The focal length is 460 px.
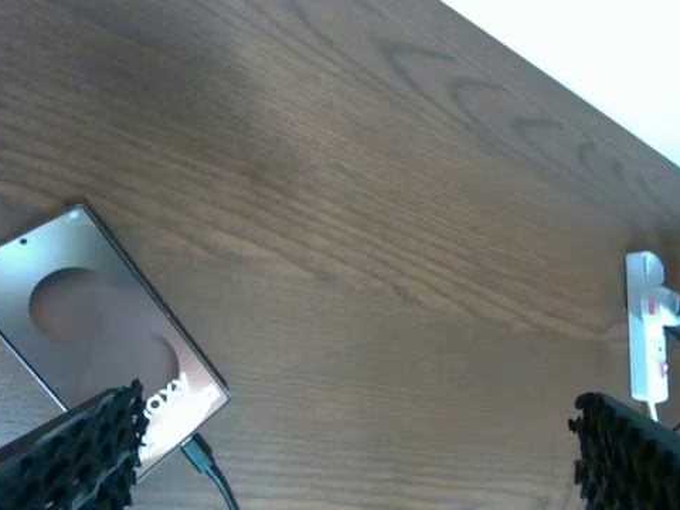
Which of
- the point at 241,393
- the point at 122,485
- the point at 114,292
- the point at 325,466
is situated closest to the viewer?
the point at 122,485

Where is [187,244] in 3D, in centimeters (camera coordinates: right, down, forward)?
(-10.8, -0.8, 33.7)

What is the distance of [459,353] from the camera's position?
45.2 cm

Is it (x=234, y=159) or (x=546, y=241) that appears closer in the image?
(x=234, y=159)

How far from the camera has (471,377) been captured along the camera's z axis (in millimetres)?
454

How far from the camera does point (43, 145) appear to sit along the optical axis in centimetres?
30.2

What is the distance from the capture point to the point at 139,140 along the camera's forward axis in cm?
33.1

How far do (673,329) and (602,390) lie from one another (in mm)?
152

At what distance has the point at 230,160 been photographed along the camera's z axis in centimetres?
36.3

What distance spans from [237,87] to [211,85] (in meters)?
0.02

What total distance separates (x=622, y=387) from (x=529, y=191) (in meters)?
0.30

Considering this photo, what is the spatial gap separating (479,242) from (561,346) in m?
0.17

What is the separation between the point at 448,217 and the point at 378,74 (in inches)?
6.27

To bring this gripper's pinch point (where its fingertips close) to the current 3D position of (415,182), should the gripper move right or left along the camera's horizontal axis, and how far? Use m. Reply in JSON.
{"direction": "right", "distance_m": 0.071}

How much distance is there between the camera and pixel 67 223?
292mm

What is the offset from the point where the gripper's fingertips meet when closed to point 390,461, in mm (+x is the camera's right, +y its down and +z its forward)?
(38, 143, 297)

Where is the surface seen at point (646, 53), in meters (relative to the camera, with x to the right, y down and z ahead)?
(0.387, -0.255, 0.552)

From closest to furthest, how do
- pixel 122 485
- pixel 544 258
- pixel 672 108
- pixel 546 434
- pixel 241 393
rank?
pixel 122 485
pixel 241 393
pixel 546 434
pixel 544 258
pixel 672 108

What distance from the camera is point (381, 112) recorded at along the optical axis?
1.471 ft

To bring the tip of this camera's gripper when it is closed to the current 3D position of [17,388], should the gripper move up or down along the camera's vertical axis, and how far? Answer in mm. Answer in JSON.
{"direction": "down", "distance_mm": 43}

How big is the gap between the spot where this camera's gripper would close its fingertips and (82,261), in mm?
259

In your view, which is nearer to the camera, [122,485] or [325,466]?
[122,485]

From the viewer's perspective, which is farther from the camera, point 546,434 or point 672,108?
point 672,108

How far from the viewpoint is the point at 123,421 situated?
0.09m

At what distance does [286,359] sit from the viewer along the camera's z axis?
0.36 metres

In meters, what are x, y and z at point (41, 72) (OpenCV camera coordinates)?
(-0.191, -0.117, 0.307)

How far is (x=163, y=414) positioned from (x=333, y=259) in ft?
0.57
